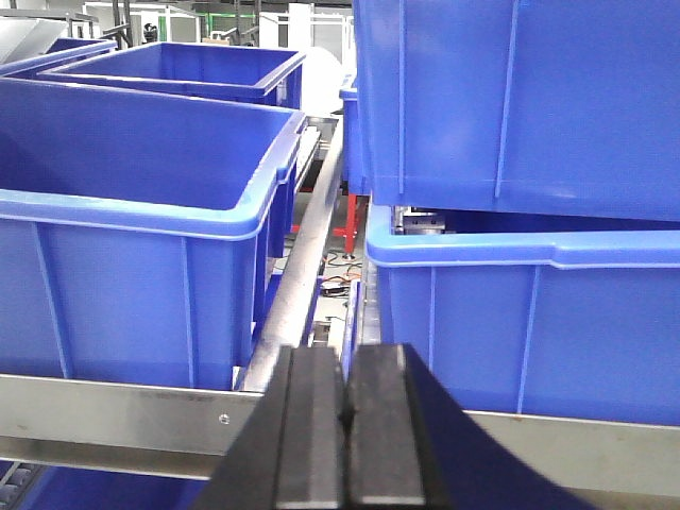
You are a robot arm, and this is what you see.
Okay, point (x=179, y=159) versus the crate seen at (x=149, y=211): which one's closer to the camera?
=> the crate seen at (x=149, y=211)
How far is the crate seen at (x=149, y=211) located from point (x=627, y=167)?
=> 315 mm
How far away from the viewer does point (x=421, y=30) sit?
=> 335 mm
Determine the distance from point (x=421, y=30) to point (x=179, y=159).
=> 408 mm
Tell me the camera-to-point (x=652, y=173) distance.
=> 344 mm
